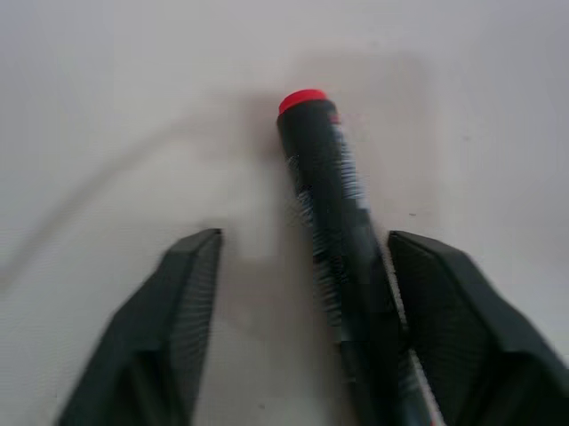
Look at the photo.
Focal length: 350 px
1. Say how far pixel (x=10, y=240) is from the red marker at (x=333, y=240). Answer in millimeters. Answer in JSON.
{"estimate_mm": 89}
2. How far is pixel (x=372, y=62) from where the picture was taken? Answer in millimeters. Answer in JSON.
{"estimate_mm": 113}
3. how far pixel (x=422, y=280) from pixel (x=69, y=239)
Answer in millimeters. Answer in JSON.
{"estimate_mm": 94}
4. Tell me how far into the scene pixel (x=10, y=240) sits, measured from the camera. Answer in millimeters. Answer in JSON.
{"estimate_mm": 96}
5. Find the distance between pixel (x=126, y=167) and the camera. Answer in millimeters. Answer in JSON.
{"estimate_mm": 103}
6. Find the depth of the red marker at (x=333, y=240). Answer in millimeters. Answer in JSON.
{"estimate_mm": 92}
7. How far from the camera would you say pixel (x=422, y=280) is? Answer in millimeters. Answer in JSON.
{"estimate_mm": 82}
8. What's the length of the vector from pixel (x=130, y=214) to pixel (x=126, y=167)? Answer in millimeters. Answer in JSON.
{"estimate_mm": 14}
